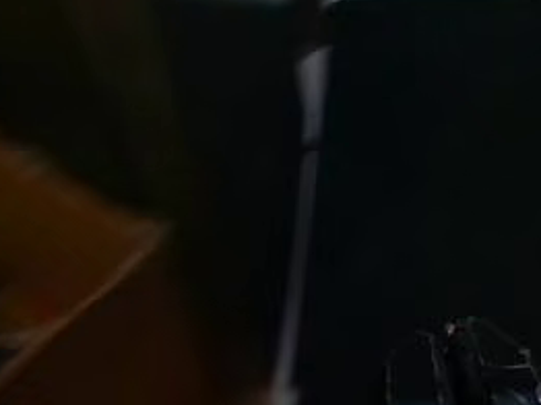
So how far away from us is the spot at (108, 337) in this picture? Give it in millimeters. Answer: roughly 384 millimeters
Work out how far the spot at (120, 282) is from the camera's viewpoint. Give it in millimeters. Answer: roughly 377 millimeters
Can you tell how far the spot at (60, 344) is from the camera? Give it in millimeters. Answer: roughly 365 millimeters
Need the farther of the spot at (87, 350) and the spot at (306, 391) from the camera. Answer: the spot at (306, 391)
Please estimate how far the spot at (60, 344) lies from the spot at (120, 282). Give it in millimeters. Answer: roughly 35 millimeters
Any idea how far the spot at (87, 350) is from the spot at (108, 337)? Give it in millimeters. Answer: roughly 11 millimeters
